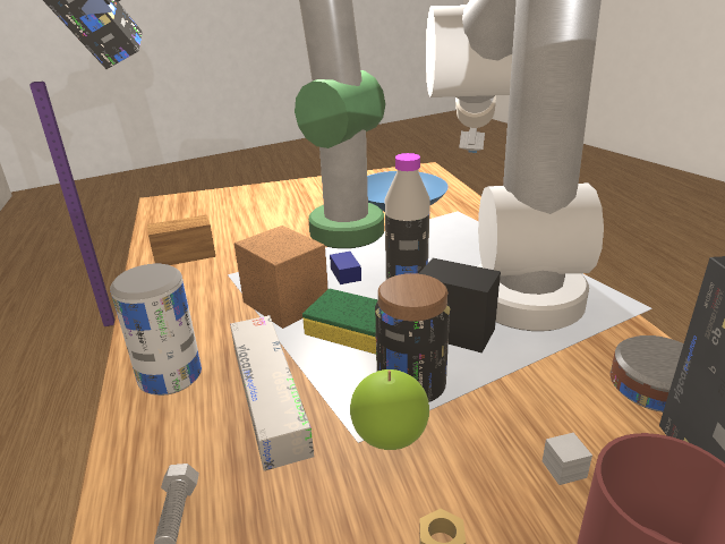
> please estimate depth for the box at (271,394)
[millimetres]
510
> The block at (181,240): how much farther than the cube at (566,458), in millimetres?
366
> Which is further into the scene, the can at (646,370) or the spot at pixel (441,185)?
spot at pixel (441,185)
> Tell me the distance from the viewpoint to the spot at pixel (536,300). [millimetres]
637
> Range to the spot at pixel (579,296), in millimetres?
642
